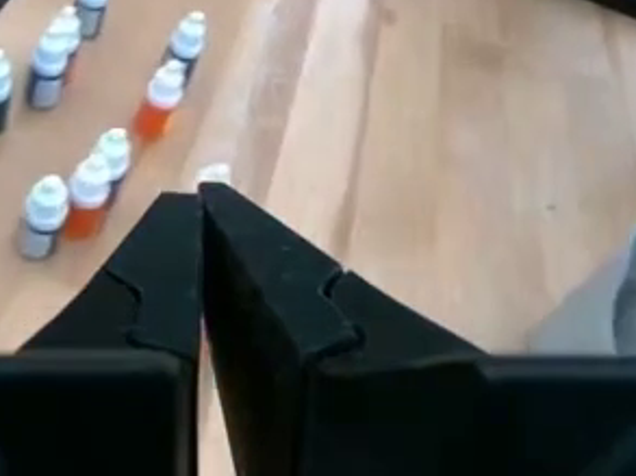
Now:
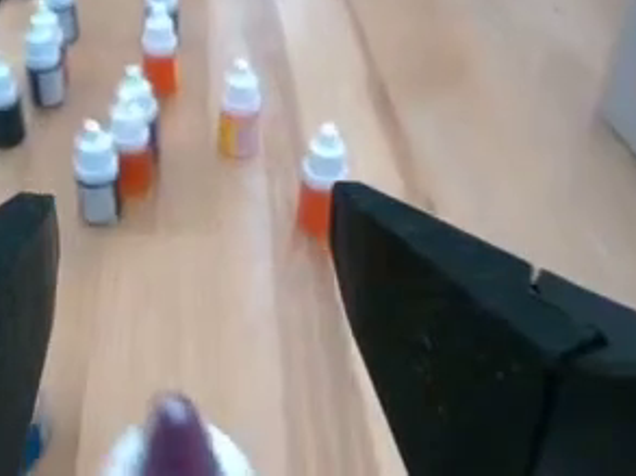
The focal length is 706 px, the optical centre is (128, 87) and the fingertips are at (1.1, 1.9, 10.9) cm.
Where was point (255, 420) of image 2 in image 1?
out of view
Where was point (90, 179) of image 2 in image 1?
[33, 223]
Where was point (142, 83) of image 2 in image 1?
[122, 144]
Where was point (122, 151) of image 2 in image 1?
[75, 205]
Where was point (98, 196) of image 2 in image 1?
[36, 238]
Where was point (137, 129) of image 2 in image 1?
[98, 188]
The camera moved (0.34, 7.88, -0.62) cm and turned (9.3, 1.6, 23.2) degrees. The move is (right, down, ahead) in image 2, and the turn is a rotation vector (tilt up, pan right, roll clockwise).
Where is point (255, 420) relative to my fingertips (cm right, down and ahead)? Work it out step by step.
Same point in image 1: out of view, so can't triangulate
Depth ≈ 23.2 cm
Right of the camera = (x − centre x) × depth / focal length = (255 − 128) × 23.2 / 706 = 4.2 cm
Down from the camera = (y − centre y) × depth / focal length = (420 − 87) × 23.2 / 706 = 10.9 cm
Offset = (right, down, depth) − fingertips = (4.2, 10.9, 23.2) − (1.1, 1.9, 10.9) = (3.1, 9.0, 12.3) cm
Is that point where the fingertips would close? no
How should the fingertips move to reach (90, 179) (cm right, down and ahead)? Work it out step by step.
Same point in image 1: (33, 223)
Lens distortion: small
Corrected for the turn = (33, 223) rotated by (-9.3, -1.6, -23.2) degrees = (96, 377)
Parallax in y = 377 − 179 = 198 px
Pixels from centre = 377 − 87 = 290 px
Depth = (focal length × move down − pixels from centre × move ahead) / parallax = (706 × 7.88 − 290 × (-0.62)) / 198 = (5563.28 − (-179.8)) / 198 = 5743.08 / 198 = 29.0 cm
Right of the camera = (x − centre x) × depth / focal length = (90 − 128) × 29.0 / 706 = -1.6 cm
Down from the camera = (y − centre y) × depth / focal length = (179 − 87) × 29.0 / 706 = 3.8 cm
Offset = (right, down, depth) − fingertips = (-1.6, 3.8, 29.0) − (1.1, 1.9, 10.9) = (-2.7, 1.9, 18.1) cm
Is that point where the fingertips would close? no
